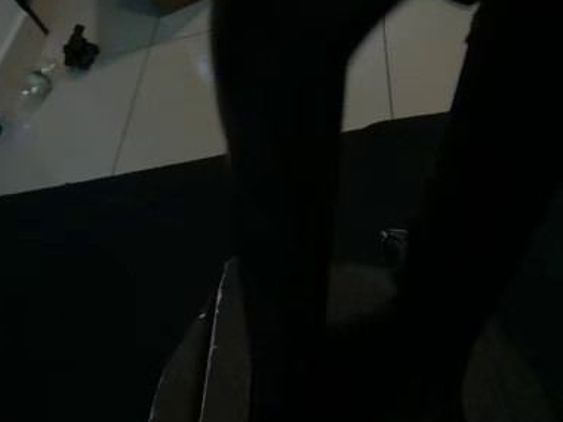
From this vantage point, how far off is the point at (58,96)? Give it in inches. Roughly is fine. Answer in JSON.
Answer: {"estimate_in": 49}
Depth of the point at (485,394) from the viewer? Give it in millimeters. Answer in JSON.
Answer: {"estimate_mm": 73}
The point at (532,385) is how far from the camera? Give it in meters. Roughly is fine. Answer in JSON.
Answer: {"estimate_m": 0.08}
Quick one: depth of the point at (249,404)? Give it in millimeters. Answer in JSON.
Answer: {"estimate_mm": 71}
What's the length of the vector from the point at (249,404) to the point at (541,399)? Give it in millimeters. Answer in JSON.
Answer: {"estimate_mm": 35}
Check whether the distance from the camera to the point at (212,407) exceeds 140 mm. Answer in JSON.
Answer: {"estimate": false}
